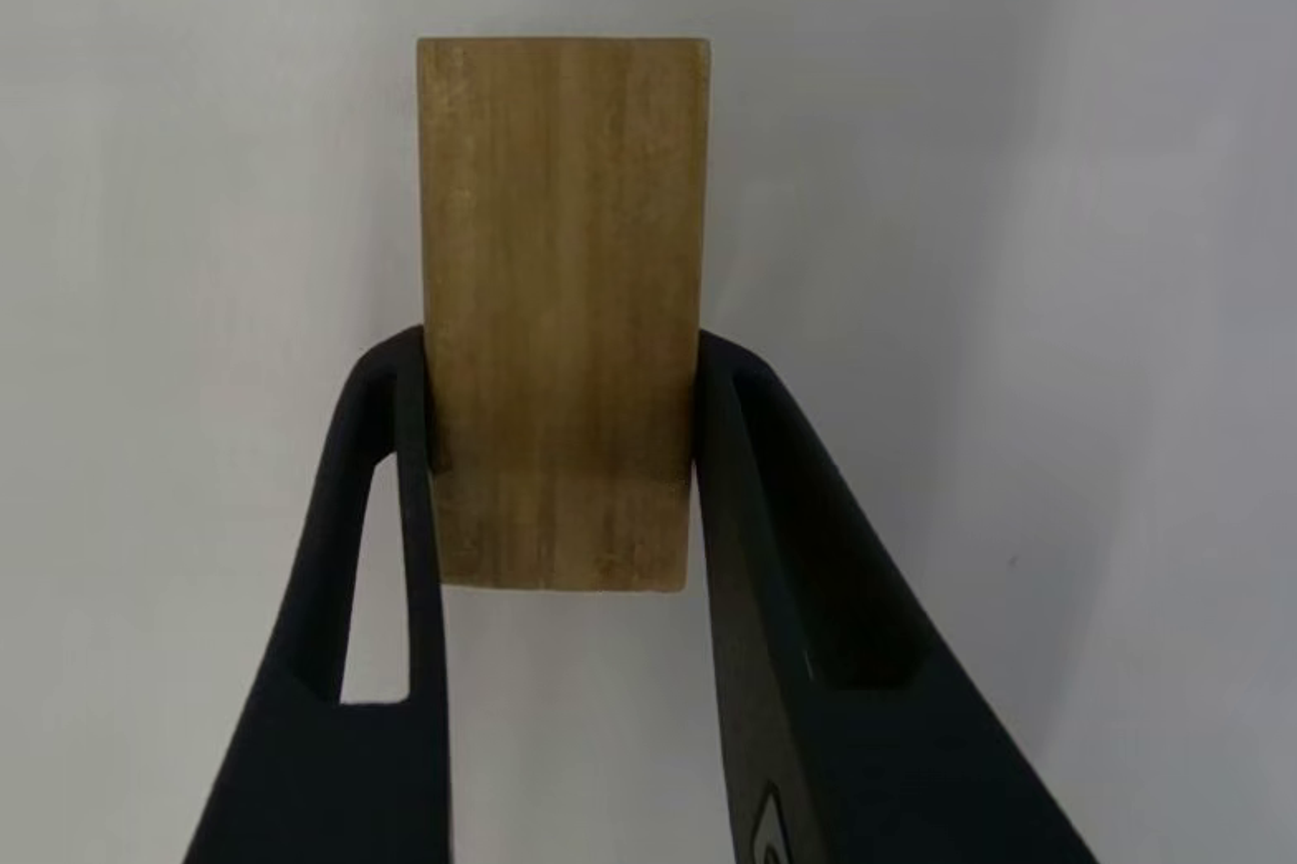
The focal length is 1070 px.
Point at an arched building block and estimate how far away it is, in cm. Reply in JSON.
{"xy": [563, 300], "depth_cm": 10.7}
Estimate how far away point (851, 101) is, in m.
0.14
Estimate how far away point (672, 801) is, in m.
0.17
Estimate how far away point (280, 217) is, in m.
0.14
